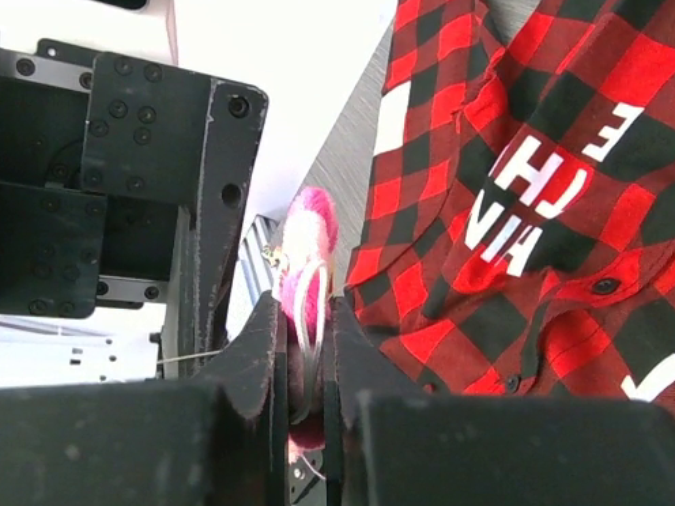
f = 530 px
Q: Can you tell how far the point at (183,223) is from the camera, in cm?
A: Approx. 19cm.
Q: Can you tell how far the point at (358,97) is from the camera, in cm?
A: Approx. 62cm.
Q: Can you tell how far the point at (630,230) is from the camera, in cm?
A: Approx. 29cm.
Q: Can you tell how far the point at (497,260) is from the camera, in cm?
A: Approx. 35cm.
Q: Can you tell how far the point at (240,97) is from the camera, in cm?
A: Approx. 19cm.
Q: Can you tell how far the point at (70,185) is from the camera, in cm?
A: Approx. 20cm.
